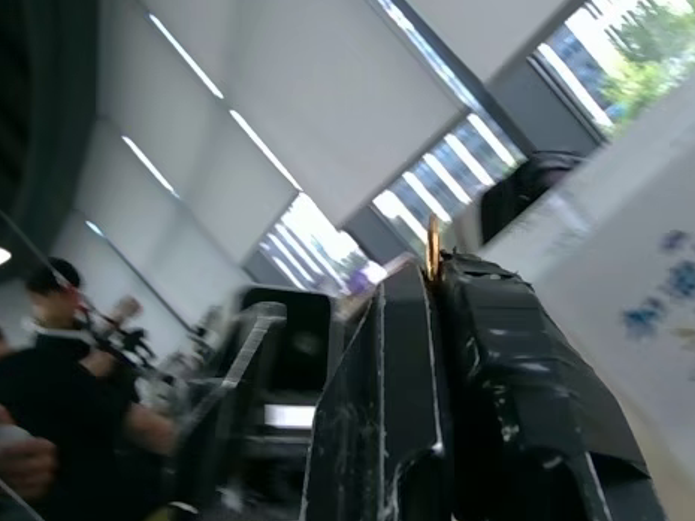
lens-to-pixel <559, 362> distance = 66 mm
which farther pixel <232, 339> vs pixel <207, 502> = Pixel <232, 339>
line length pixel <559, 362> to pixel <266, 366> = 136 mm
